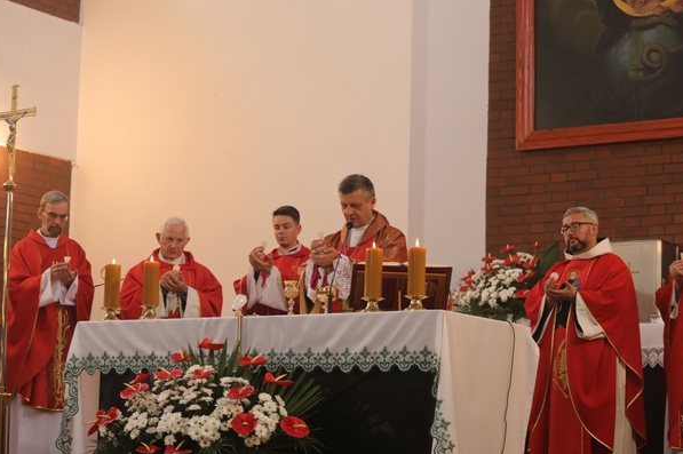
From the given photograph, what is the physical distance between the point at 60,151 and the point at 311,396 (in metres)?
7.31

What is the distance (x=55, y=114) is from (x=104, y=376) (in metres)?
6.13

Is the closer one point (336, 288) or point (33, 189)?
point (336, 288)

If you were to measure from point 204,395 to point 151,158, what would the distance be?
6.82m

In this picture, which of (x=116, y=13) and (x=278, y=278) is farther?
(x=116, y=13)

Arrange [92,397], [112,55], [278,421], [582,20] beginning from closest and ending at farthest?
[278,421] → [92,397] → [582,20] → [112,55]

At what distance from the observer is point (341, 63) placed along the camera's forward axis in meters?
11.9

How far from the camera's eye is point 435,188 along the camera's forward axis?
37.0ft

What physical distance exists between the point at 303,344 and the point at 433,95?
5389mm

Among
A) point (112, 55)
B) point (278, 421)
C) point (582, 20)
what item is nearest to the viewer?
point (278, 421)

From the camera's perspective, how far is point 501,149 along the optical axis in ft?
36.7

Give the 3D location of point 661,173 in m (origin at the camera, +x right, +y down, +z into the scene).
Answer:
(2.61, -0.44, 10.44)

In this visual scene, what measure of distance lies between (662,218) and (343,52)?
336 centimetres

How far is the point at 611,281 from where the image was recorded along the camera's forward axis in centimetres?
809

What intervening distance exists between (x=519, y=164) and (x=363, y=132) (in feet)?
4.88

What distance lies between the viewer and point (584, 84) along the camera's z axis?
10.8 metres

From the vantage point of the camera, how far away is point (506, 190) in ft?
36.3

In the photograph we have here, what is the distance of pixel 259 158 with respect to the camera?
39.9 feet

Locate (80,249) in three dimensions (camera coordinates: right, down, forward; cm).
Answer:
(-208, 18, 1017)

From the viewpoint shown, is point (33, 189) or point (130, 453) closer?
point (130, 453)

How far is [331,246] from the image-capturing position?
7.54 metres

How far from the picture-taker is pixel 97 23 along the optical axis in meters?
13.3

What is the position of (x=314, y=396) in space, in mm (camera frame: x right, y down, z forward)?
(-139, 857, 6462)
